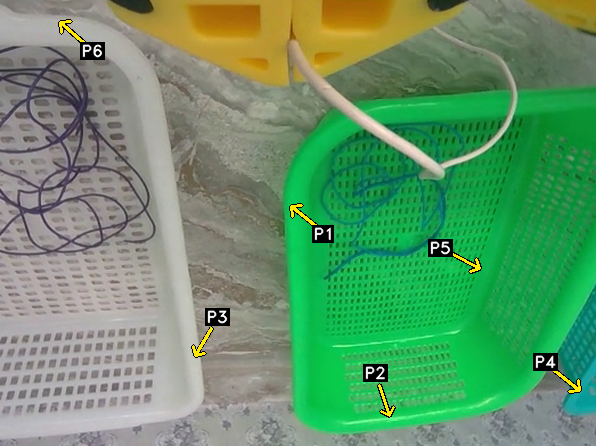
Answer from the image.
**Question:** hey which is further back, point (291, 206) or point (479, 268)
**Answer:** I think point (479, 268).

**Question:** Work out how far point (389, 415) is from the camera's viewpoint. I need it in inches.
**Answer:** Estimated at 19.0 inches.

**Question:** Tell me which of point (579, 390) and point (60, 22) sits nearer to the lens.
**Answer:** Point (60, 22), it seems.

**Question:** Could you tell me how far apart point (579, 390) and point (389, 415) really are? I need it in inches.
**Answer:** Roughly 8.1 inches.

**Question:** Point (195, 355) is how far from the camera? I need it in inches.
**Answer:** I'd say 14.0 inches.

